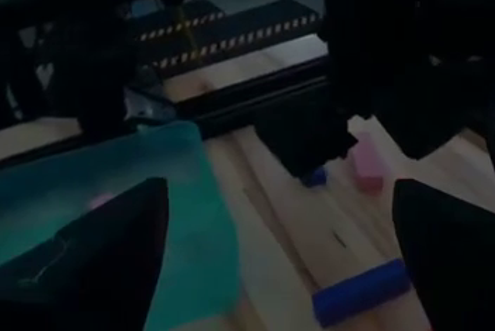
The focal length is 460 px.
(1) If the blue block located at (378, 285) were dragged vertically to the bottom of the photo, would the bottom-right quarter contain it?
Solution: Yes
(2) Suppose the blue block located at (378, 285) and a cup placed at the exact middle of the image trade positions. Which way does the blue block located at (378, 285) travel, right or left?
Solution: Left
